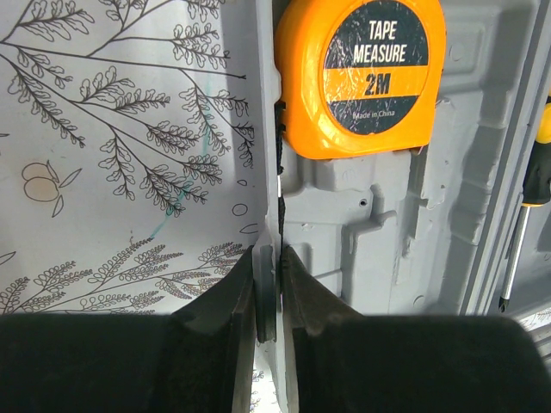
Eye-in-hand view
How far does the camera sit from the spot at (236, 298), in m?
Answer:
Approx. 0.087 metres.
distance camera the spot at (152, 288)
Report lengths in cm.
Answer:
Approx. 13.8 centimetres.
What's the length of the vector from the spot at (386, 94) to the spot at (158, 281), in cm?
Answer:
Approx. 11.2 centimetres.
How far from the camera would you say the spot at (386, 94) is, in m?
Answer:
Approx. 0.110 metres.
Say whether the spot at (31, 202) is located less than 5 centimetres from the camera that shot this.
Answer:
No.
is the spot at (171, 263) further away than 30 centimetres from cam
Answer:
No.
